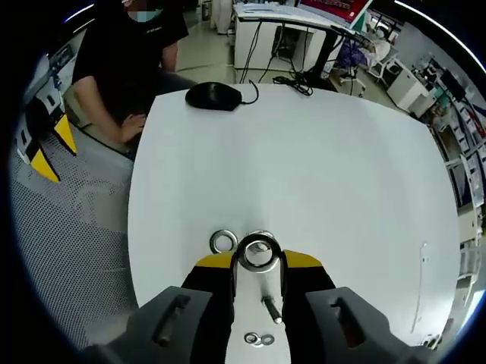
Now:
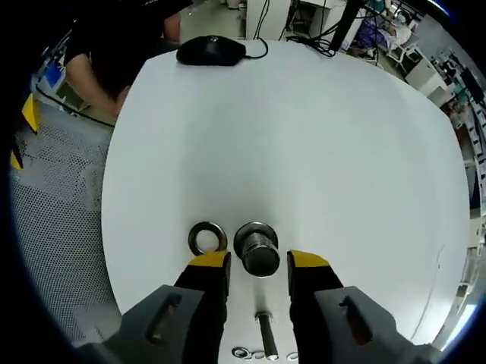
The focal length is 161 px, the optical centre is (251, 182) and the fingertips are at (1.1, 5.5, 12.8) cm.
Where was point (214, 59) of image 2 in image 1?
[216, 104]
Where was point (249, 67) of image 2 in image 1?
[245, 111]
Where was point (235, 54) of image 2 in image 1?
[232, 99]
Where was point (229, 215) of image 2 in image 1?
[239, 225]
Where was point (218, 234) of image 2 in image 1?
[231, 238]
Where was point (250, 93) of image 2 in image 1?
[246, 135]
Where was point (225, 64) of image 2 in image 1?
[225, 108]
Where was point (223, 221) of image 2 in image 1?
[235, 229]
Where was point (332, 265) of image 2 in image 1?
[324, 265]
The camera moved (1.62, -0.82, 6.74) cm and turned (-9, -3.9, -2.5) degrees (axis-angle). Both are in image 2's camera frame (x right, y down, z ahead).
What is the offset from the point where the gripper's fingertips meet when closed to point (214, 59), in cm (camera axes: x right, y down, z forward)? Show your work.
Same point in image 1: (216, 104)
Lens distortion: too large to triangulate
Estimated depth ≈ 17.7 cm
Right of the camera ≈ -5.3 cm
Down from the camera ≈ -17.7 cm
Offset = (right, down, depth) − fingertips = (-5.3, -17.7, 17.7) − (1.1, 5.5, 12.8) = (-6.4, -23.2, 4.9) cm
If I closed now, would that point be between the fingertips? no
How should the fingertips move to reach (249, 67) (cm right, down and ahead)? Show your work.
Same point in image 1: (245, 111)
Lens distortion: significant, but it mostly cancels in the depth
Corrected for the turn = (245, 111) rotated by (9, 3.9, 2.5) degrees = (260, 78)
Shift in x = 260 − 249 = 11 px
Pixels from centre = 260 − 251 = 9 px
Depth = (focal length × move right − pixels from centre × move ahead) / shift = (161 × 1.62 − 9 × 6.74) / 11 = (260.82 − 60.66) / 11 = 200.16 / 11 = 18.2 cm
Right of the camera ≈ -0.2 cm
Down from the camera ≈ -15.9 cm
Offset = (right, down, depth) − fingertips = (-0.2, -15.9, 18.2) − (1.1, 5.5, 12.8) = (-1.3, -21.4, 5.4) cm
If I closed now, would that point be between the fingertips? no
